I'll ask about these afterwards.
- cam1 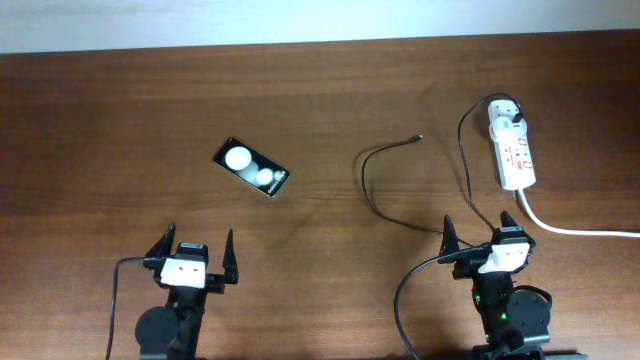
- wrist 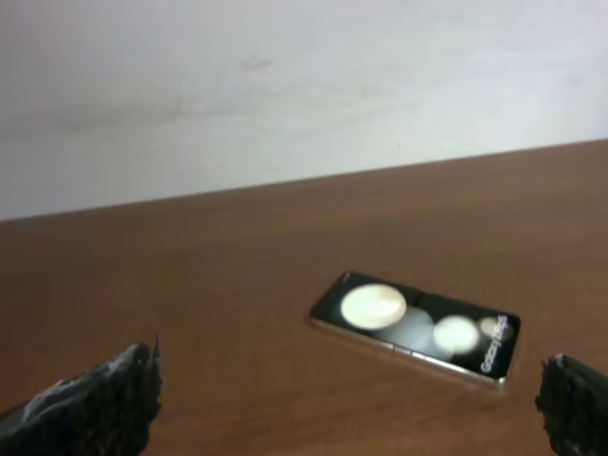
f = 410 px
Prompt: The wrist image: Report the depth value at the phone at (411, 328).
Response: 33.2cm

